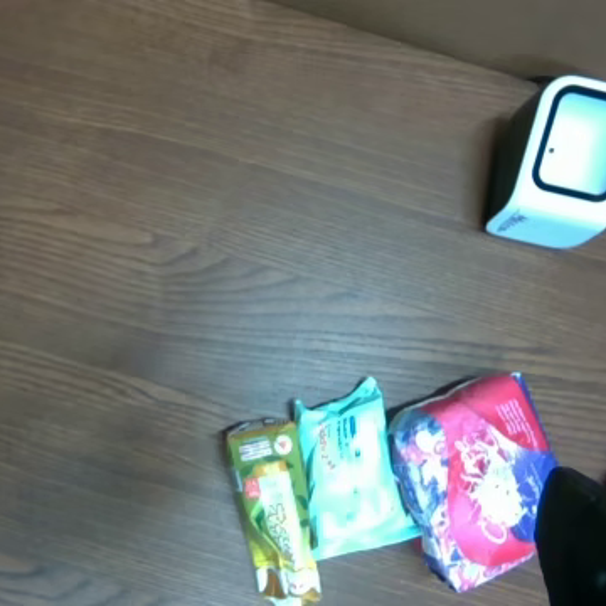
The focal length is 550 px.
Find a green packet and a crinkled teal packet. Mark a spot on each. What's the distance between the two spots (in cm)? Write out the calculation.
Green packet: pixel (263, 440), depth ~ 42.2 cm
Crinkled teal packet: pixel (361, 520), depth ~ 43.1 cm
Offset in the image plane ~ 10.2 cm
Depth offset = 43.1 - 42.2 = 0.9 cm
Straight-line distance = sqrt(offset in the image plane**2 + depth offset**2) = sqrt(10.2**2 + 0.9**2) = 10.2 cm
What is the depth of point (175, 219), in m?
0.485
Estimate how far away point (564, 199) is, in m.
0.446
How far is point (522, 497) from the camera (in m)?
0.407
